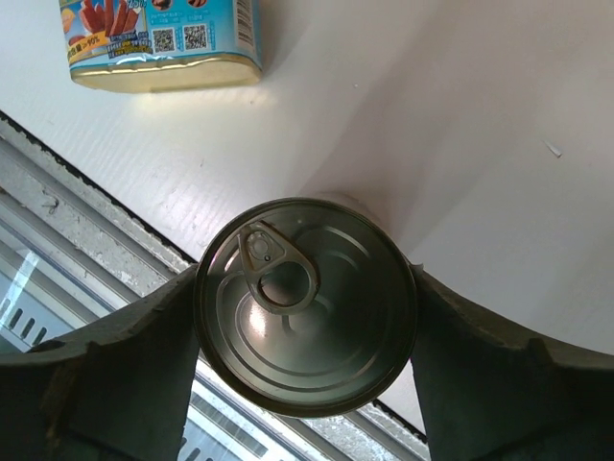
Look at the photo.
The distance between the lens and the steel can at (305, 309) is 12 cm.
